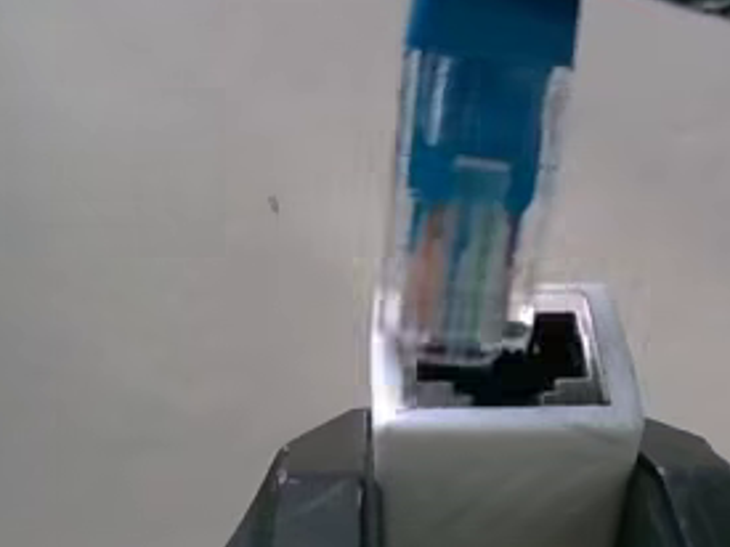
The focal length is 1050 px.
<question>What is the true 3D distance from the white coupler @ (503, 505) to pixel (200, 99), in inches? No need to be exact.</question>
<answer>3</answer>
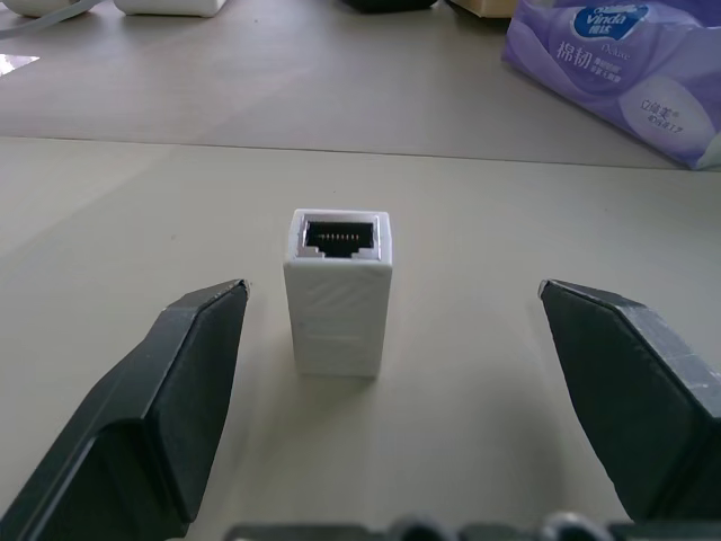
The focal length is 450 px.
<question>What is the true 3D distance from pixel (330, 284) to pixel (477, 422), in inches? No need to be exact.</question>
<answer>2</answer>
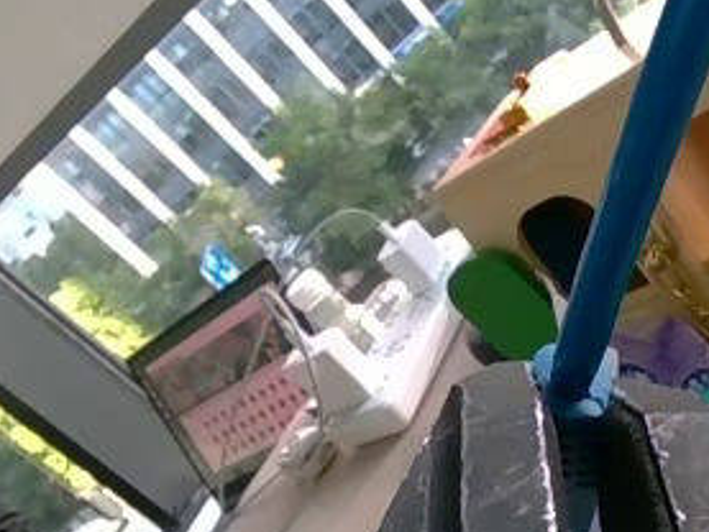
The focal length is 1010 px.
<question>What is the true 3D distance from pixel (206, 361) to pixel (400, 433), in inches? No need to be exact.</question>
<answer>15</answer>
